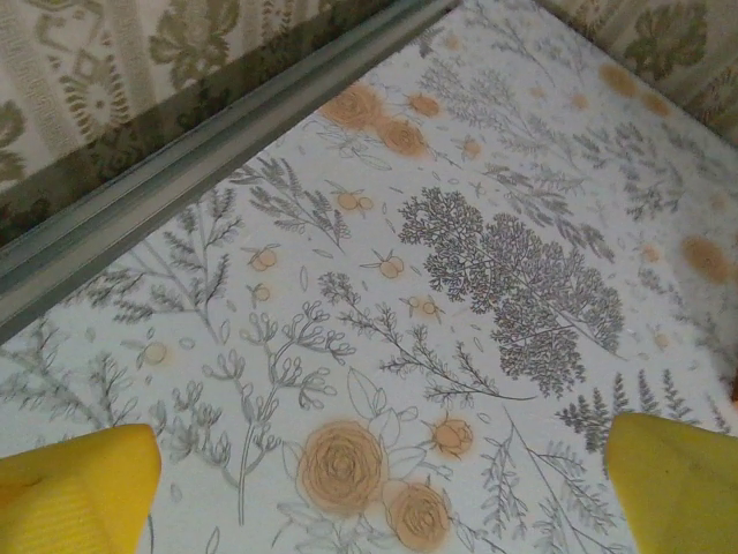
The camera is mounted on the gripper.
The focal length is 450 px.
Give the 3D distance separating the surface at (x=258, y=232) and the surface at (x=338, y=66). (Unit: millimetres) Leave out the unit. 151
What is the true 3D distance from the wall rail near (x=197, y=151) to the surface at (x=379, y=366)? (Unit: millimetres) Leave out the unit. 158
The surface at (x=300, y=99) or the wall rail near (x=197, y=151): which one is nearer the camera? wall rail near (x=197, y=151)
